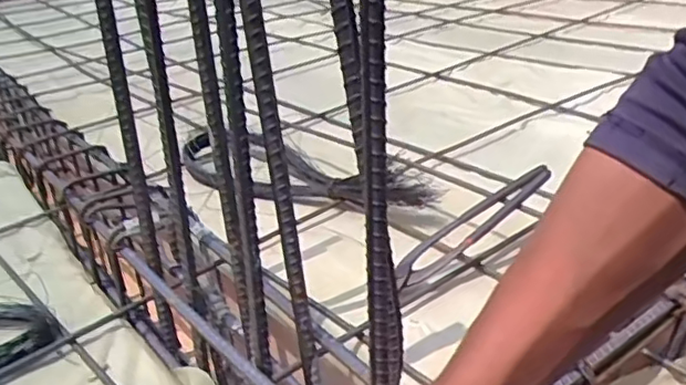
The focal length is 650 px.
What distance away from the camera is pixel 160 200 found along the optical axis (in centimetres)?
69.0

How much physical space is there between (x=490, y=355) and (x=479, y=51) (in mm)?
1183

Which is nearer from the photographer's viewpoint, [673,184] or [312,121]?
[673,184]

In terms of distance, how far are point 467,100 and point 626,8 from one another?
3.050 feet

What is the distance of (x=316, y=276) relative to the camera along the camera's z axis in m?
0.714

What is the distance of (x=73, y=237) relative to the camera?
0.755 meters

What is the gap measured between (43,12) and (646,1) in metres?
1.569

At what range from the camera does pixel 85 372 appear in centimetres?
55.5

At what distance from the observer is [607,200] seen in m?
0.291

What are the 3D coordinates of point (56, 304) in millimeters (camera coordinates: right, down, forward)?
(-277, 109, 630)

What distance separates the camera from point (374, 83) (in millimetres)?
284

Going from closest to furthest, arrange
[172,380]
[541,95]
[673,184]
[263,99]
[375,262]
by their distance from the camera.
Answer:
[673,184] → [375,262] → [263,99] → [172,380] → [541,95]

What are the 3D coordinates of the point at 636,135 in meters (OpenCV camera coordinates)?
(0.129, -0.025, 0.285)

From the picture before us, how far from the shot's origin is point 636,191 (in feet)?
0.927

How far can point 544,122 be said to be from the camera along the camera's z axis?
3.345ft

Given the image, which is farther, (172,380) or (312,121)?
(312,121)

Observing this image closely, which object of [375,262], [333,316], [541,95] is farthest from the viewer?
[541,95]

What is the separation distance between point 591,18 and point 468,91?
0.692 m

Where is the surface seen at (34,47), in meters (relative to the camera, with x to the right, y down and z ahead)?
(-0.553, -0.261, 1.166)

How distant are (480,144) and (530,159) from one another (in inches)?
2.99

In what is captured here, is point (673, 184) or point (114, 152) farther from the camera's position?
point (114, 152)

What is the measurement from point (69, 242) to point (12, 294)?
0.146 meters

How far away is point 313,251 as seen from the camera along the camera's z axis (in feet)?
2.356
